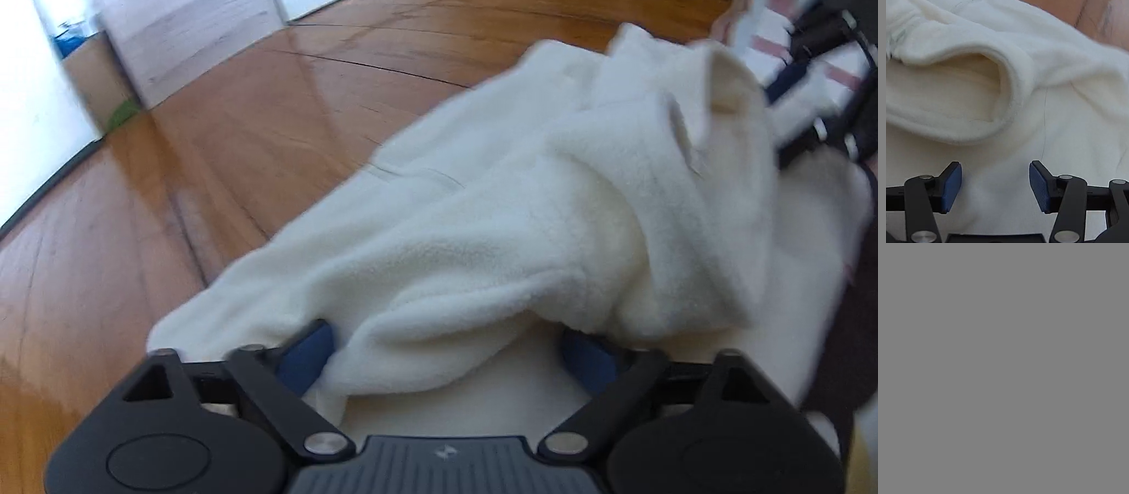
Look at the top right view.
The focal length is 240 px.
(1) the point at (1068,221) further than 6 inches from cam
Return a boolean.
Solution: False
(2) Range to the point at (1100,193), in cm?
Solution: That's 8.7 centimetres.
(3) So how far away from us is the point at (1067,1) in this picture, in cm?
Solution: It's about 43.4 centimetres away.
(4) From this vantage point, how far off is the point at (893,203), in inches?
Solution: 3.2 inches, roughly.
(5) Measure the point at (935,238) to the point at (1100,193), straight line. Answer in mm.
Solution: I get 62 millimetres.
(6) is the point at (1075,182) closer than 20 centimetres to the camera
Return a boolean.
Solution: True
